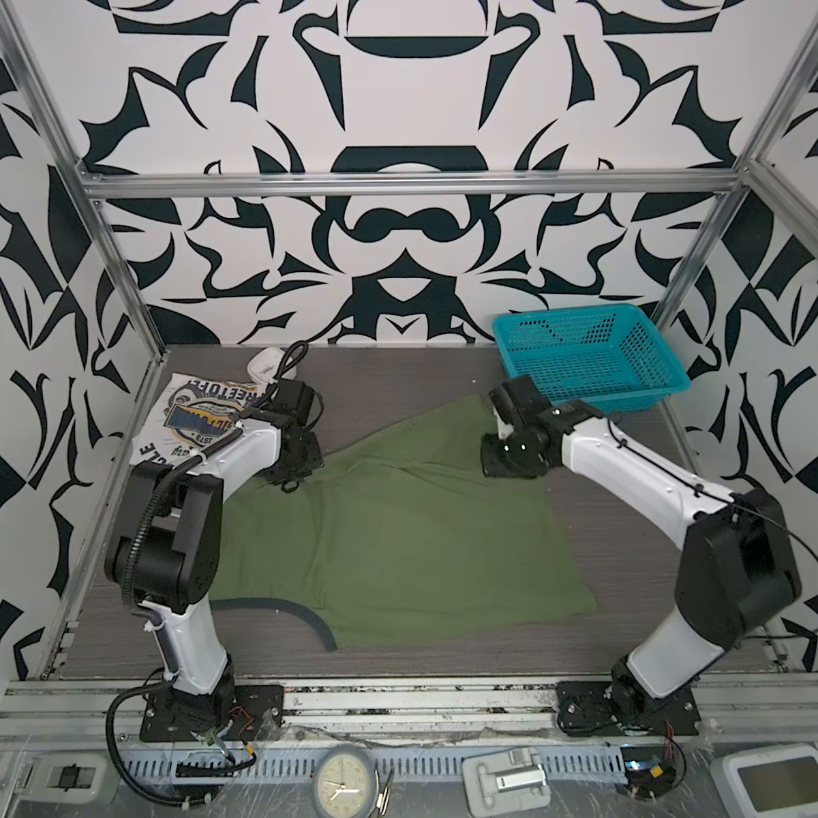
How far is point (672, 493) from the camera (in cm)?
50.8
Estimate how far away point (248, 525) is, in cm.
93.7
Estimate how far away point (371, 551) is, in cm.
90.5
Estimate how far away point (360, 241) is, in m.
1.08
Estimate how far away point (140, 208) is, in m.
1.01
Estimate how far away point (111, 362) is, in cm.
109.5
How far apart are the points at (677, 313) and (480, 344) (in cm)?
44.3
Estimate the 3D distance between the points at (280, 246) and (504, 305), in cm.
52.5
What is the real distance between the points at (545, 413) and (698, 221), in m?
0.69
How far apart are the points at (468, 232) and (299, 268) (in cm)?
36.5
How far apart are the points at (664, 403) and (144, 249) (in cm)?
119.8
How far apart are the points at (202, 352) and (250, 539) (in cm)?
51.4
